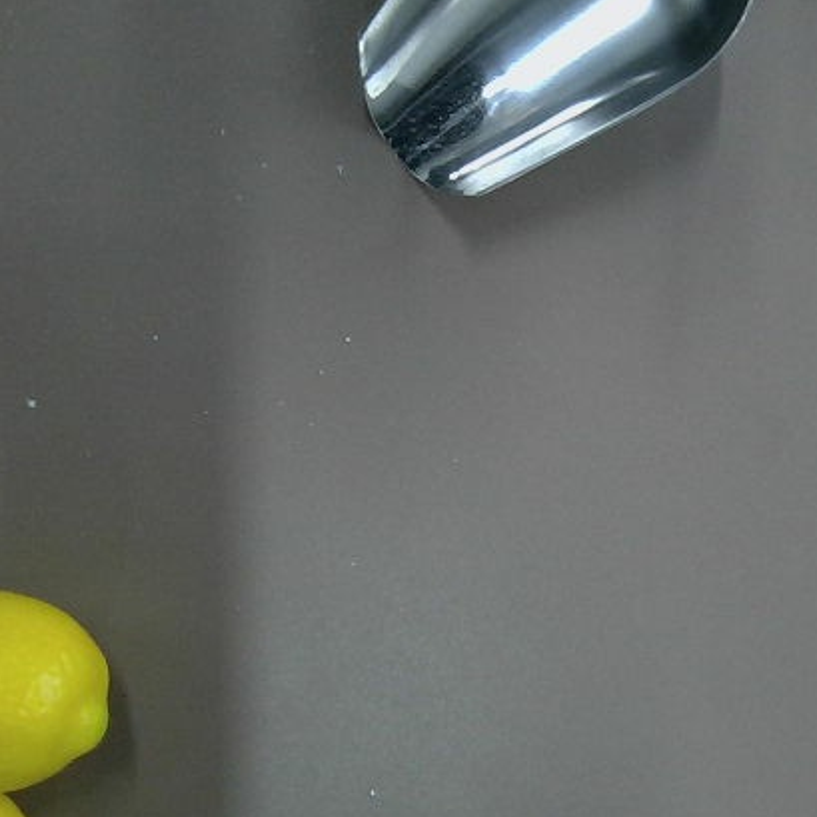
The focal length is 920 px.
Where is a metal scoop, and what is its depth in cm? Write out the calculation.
Position in the image: (494, 62)
Opposite edges: (364, 78), (688, 78)
Apparent span = 688 - 364 = 324 px
Actual span ≈ 11.4 cm
Depth = focal length * actual span / apparent span = 920 * 11.4 / 324 = 32.4 cm
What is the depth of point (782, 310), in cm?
36.6
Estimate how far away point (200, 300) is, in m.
0.346
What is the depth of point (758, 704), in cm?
38.3
